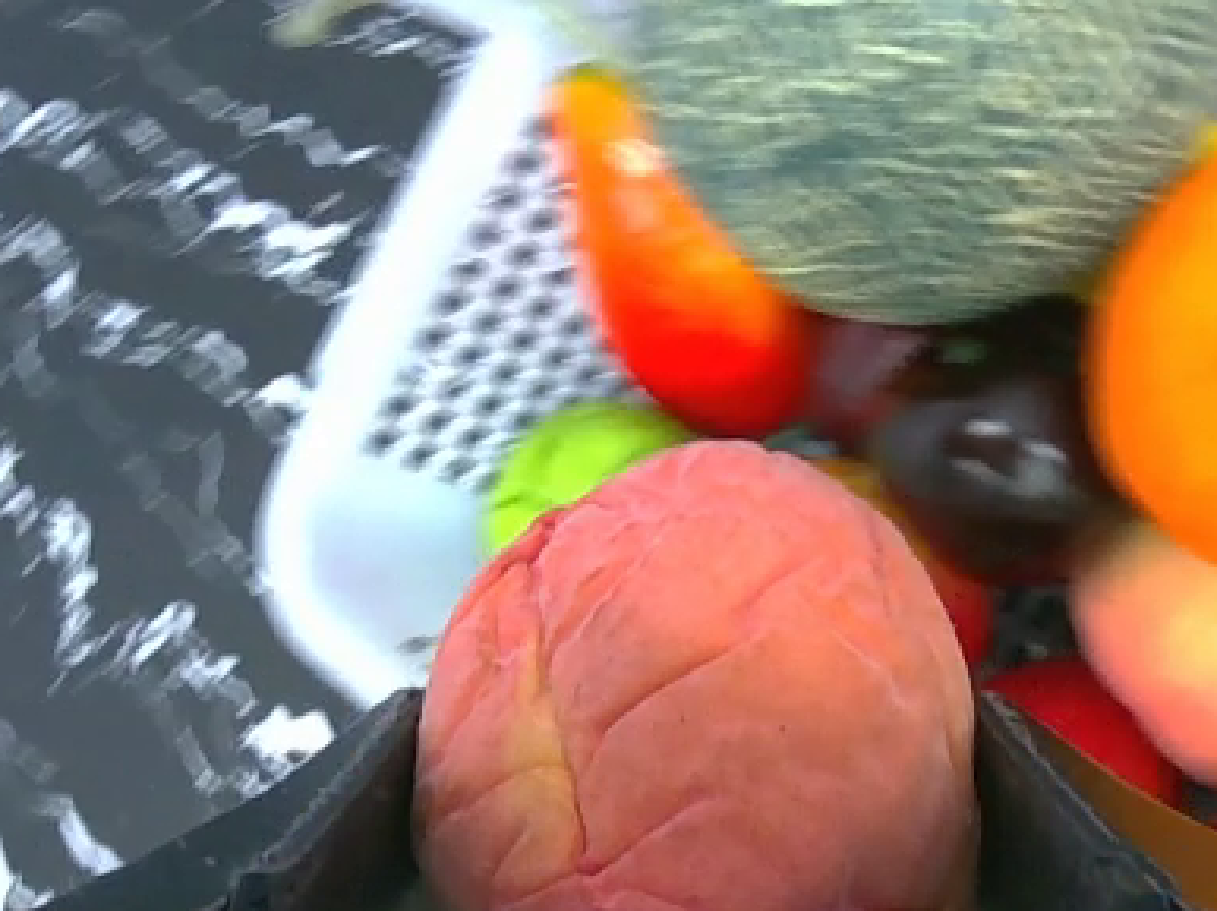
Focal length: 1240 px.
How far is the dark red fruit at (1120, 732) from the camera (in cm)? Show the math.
True size ~ 4.4 cm
Opposite edges: (1019, 665), (1182, 773)
Apparent size = sqrt((1182 - 1019)**2 + (773 - 665)**2) = 196 px
Depth = focal length * true size / apparent size = 1240 * 4.4 / 196 = 27.8 cm
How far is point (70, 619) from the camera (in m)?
0.50
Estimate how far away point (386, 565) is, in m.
0.33
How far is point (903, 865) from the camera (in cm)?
11.6
